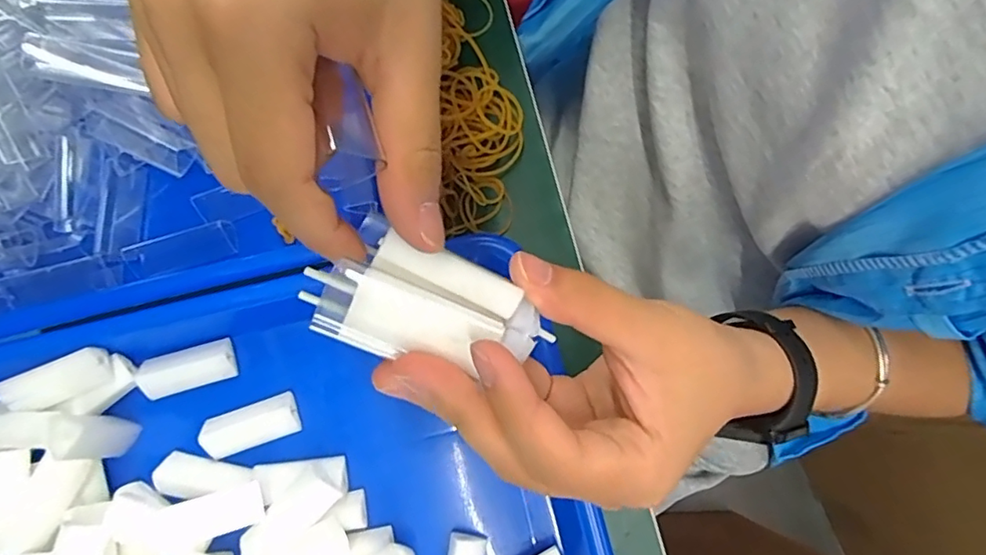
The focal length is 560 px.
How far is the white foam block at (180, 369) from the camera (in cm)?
29.3
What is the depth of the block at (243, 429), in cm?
28.5
